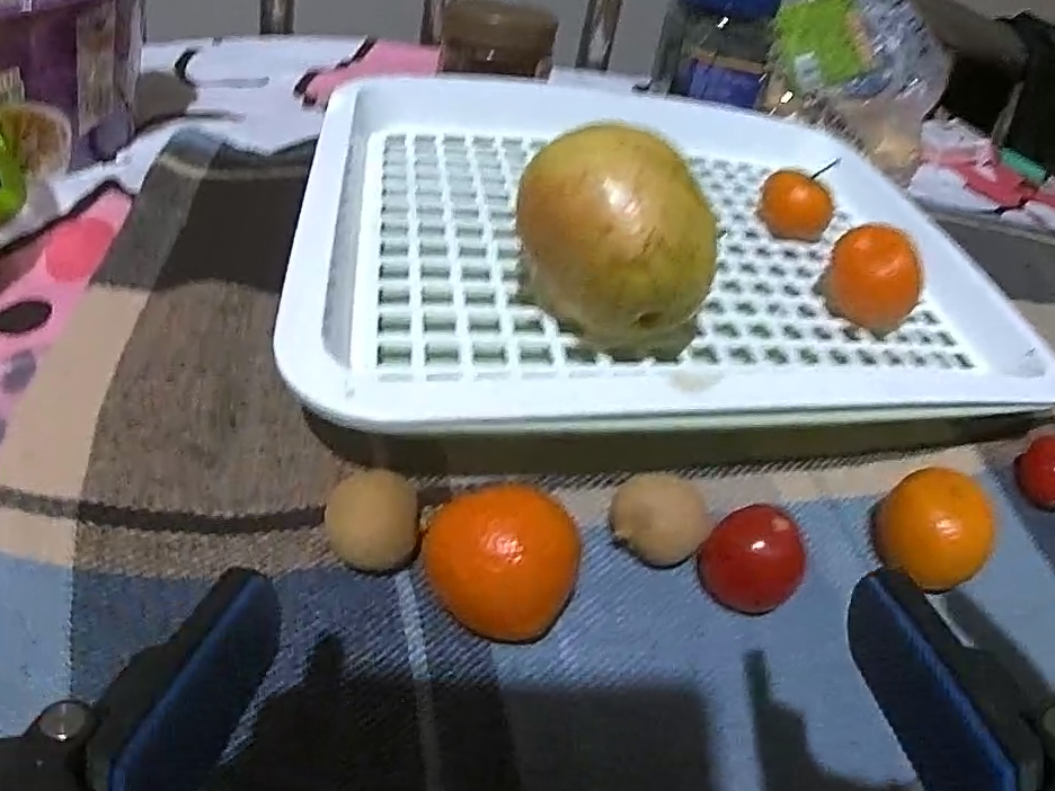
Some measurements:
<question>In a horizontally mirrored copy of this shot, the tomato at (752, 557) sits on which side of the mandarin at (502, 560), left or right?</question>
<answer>Left.</answer>
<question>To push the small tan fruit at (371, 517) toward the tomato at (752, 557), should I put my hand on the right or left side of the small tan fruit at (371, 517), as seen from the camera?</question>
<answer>Left.</answer>
